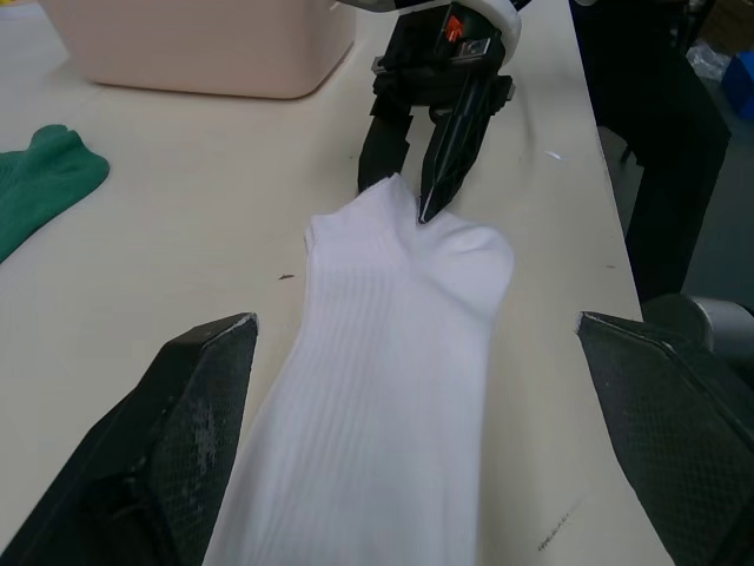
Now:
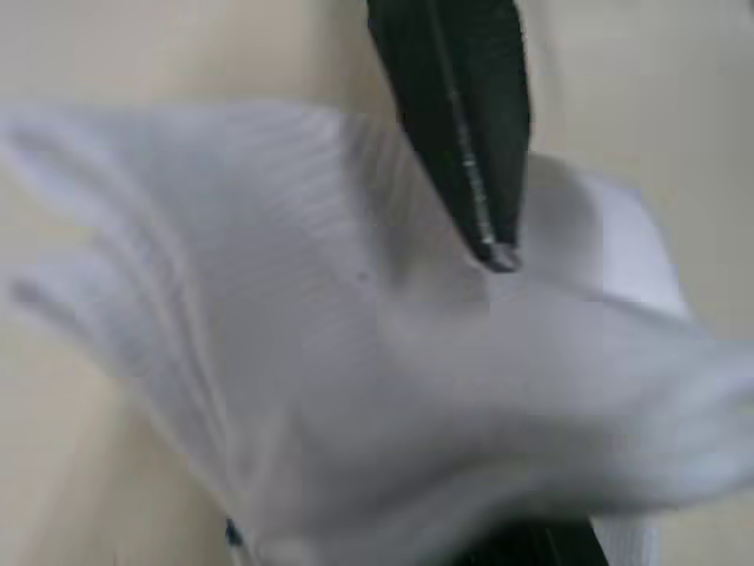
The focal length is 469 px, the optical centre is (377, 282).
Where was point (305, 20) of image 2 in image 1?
[289, 197]
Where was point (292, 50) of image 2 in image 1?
[279, 218]
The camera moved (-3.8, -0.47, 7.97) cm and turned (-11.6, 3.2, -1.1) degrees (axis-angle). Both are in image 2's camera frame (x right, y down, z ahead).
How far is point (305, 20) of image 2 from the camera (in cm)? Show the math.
In image 1: (289, 197)
Lens distortion: small
With the camera's turn undone = (289, 197) rotated by (11.6, -3.2, 1.1) degrees = (258, 90)
Disparity in y = 90 − 20 = 70 px
Pixels from centre = 90 − 282 = -192 px
Depth = (focal length × move down − pixels from centre × move ahead) ÷ disparity = (469 × (-0.47) − (-192) × 7.97) ÷ 70 = (-220.43 − (-1530.24)) ÷ 70 = 1309.81 ÷ 70 = 18.7 cm
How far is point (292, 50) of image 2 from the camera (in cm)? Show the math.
In image 1: (279, 218)
Lens distortion: small
With the camera's turn undone = (279, 218) rotated by (11.6, -3.2, 1.1) degrees = (248, 113)
Disparity in y = 113 − 50 = 63 px
Pixels from centre = 113 − 282 = -169 px
Depth = (focal length × move down − pixels from centre × move ahead) ÷ disparity = (469 × (-0.47) − (-169) × 7.97) ÷ 63 = (-220.43 − (-1346.93)) ÷ 63 = 1126.5 ÷ 63 = 17.9 cm
